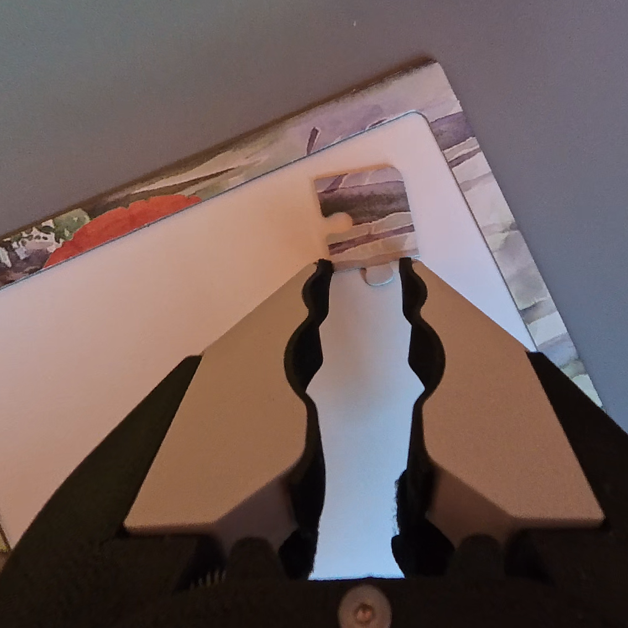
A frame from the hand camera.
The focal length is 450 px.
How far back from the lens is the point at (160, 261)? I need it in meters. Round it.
0.16 m

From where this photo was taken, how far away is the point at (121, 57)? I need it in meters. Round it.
0.17 m

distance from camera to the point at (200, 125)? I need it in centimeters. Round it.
16 cm

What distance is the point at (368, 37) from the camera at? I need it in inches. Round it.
6 in

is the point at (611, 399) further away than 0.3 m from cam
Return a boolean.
False

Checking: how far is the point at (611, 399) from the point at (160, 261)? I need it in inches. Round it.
7 in

